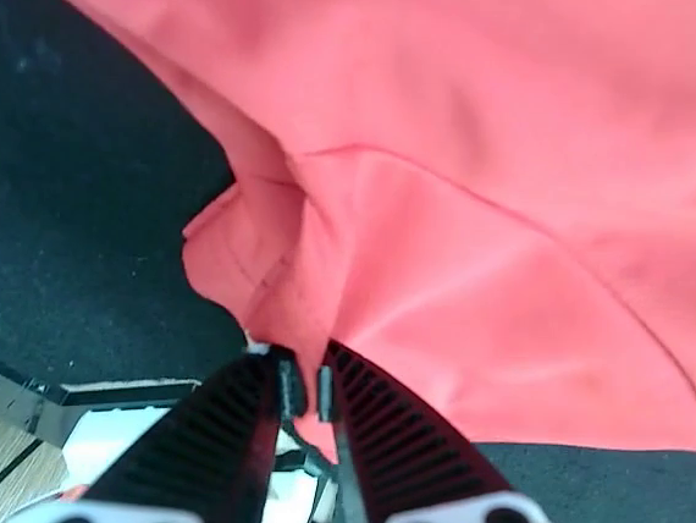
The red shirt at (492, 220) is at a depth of 0.130 metres.
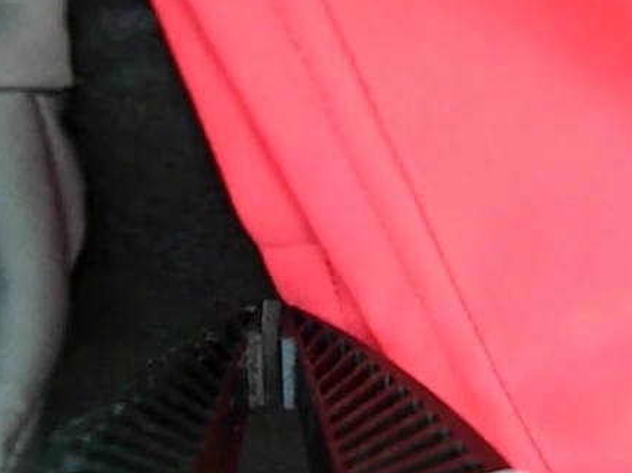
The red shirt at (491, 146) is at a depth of 0.126 metres.
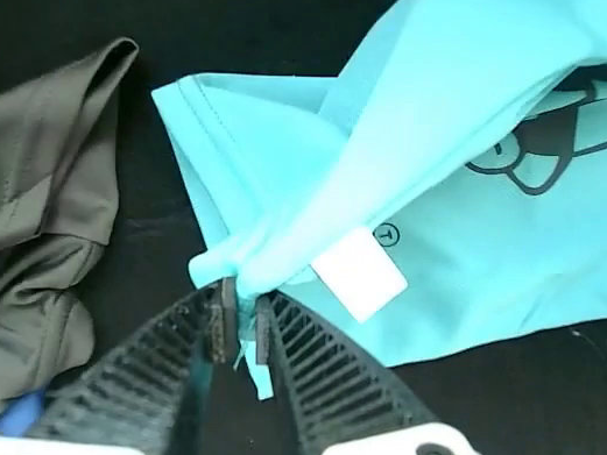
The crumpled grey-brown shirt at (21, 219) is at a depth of 0.189 metres.
